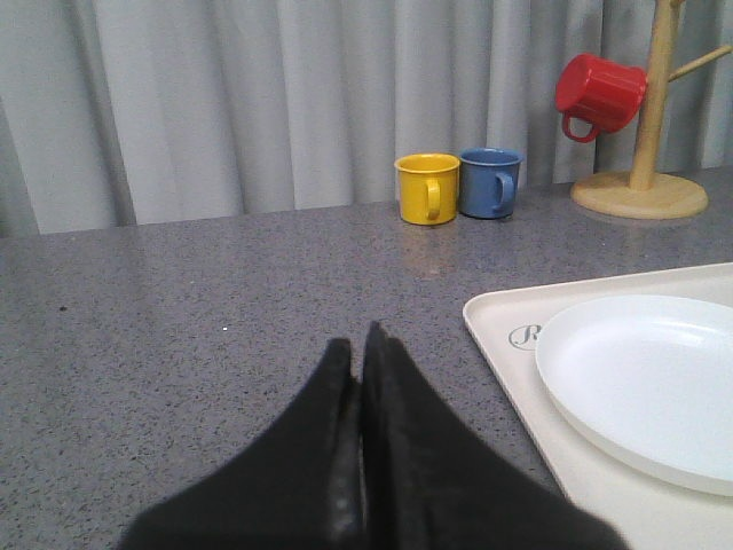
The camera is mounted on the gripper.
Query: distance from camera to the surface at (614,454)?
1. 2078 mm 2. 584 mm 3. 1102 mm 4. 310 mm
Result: 4
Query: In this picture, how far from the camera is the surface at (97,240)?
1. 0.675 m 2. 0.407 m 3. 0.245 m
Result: 1
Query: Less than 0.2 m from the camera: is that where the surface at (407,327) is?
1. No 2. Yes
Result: 1
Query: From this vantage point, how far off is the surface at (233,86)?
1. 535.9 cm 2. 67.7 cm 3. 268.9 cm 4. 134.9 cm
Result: 2
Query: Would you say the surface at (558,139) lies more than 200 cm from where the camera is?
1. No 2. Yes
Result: 1
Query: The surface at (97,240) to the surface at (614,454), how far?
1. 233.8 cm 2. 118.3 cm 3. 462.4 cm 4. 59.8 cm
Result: 4
